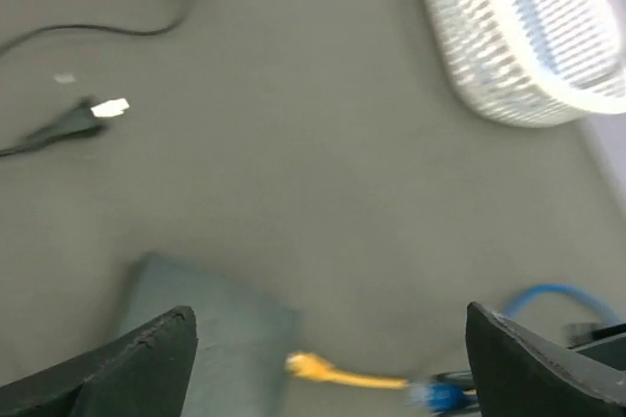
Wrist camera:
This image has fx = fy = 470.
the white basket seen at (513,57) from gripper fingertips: 37 cm
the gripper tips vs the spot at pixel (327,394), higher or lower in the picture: higher
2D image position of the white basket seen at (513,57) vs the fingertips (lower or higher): higher
